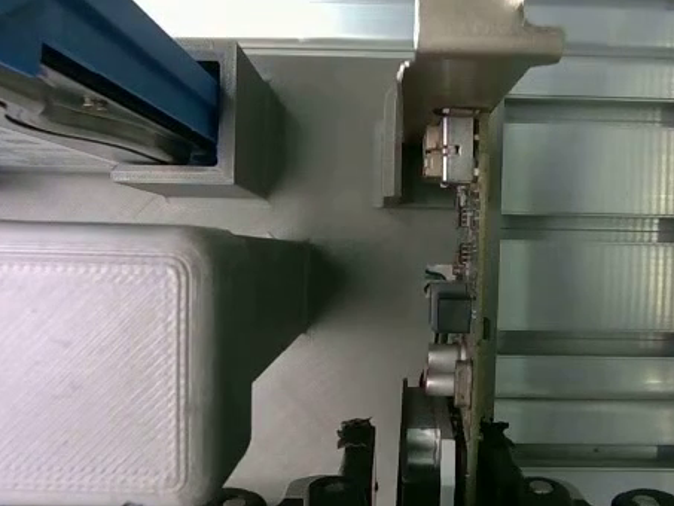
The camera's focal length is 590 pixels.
(1) Estimate the camera's range to the spot at pixel 667,127. I need it in inches. Just the number.
Solution: 7.5
(2) camera to the spot at pixel 66,118 distance pls
I need it in inches. Just the number.
Solution: 4.4
(3) What is the direct line distance between the spot at pixel 661,173 and the spot at pixel 530,118, in inches? Just the number.
Solution: 1.9
(4) Find the depth of the spot at pixel 661,173. I need it in inches. Just the number.
Solution: 7.5
(5) Who is nearer to the camera, the spot at pixel 530,118 or the spot at pixel 112,456?
Solution: spot at pixel 112,456
